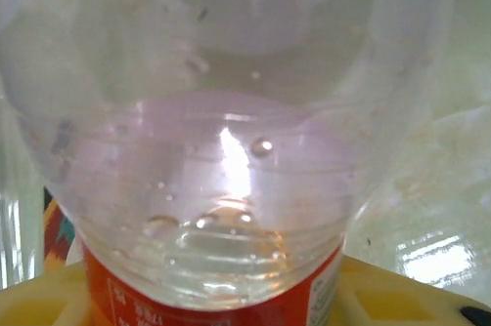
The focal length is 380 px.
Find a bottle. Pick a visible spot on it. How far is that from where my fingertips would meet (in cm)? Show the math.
Where the fingertips would meet: pixel (210, 271), depth ≈ 9.3 cm
Bottle: pixel (218, 53), depth ≈ 14.0 cm
Ahead = object depth − fingertip depth = 14.0 − 9.3 = 4.7 cm
Right of the fingertips ≈ 0.4 cm
Down from the fingertips ≈ -6.2 cm
Total distance = √(ahead² + right² + down²) = √(4.7² + 0.4² + (-6.2)²) = 7.8 cm
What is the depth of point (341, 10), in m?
0.13
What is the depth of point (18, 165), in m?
0.18
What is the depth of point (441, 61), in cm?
12.7
